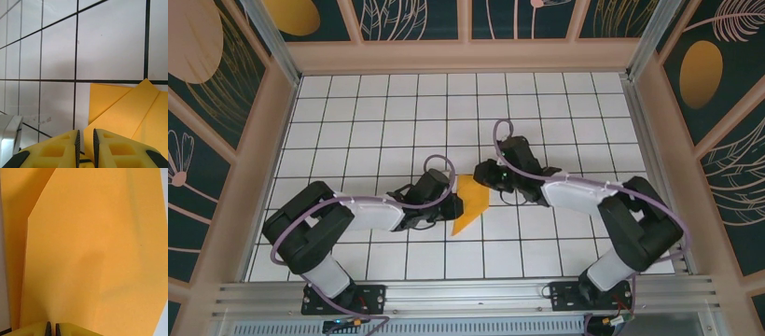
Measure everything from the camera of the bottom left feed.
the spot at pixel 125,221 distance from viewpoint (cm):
12.1
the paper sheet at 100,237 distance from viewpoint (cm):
11.0
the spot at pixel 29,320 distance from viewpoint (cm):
8.8
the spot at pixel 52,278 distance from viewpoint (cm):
9.5
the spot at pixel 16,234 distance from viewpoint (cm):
8.6
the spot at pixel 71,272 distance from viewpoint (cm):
10.1
